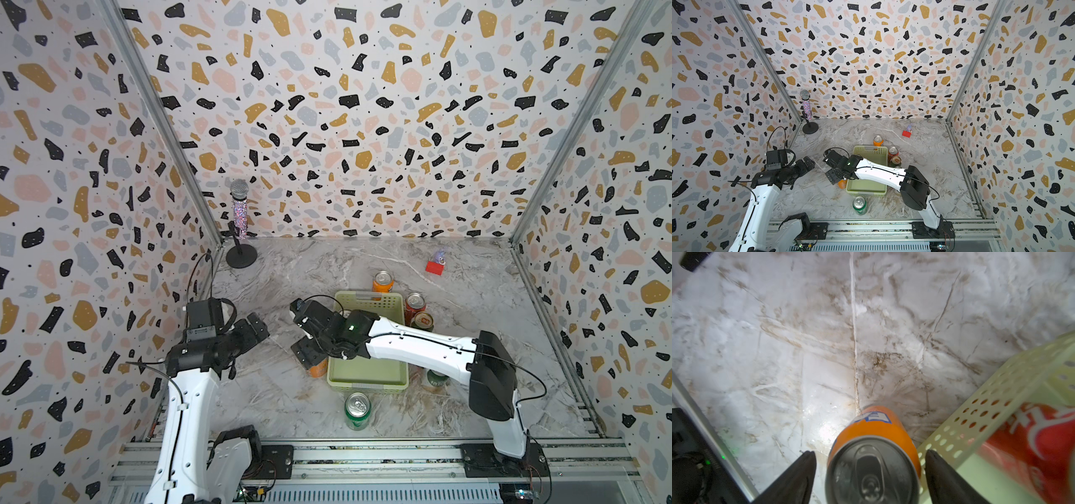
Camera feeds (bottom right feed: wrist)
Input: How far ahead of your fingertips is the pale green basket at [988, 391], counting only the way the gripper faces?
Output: The pale green basket at [988, 391]: 0.072 m.
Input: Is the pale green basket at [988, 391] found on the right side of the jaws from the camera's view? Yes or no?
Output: yes
